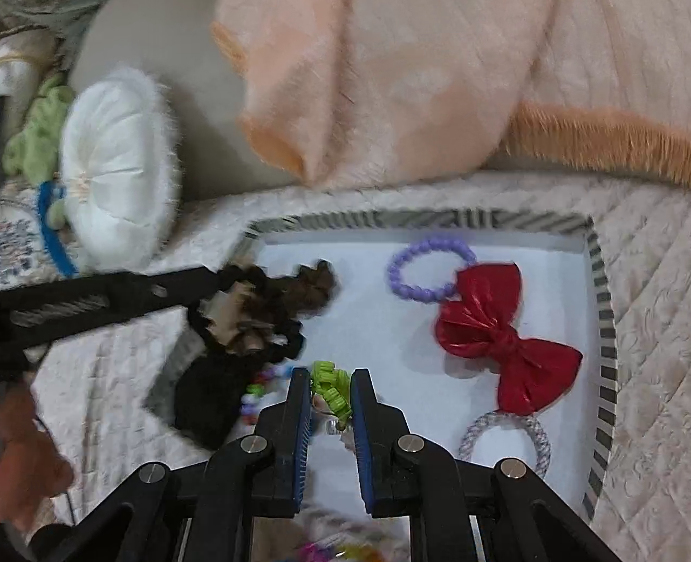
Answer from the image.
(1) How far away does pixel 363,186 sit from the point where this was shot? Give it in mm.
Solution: Roughly 375 millimetres.
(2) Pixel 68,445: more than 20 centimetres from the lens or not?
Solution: yep
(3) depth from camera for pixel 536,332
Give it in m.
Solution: I'd estimate 0.194 metres.
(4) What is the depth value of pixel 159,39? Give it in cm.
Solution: Estimated at 36.7 centimetres.
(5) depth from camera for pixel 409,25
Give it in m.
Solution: Pixel 409,25 sits about 0.236 metres away.
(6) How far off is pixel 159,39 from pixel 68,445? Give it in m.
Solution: Just about 0.621 metres.
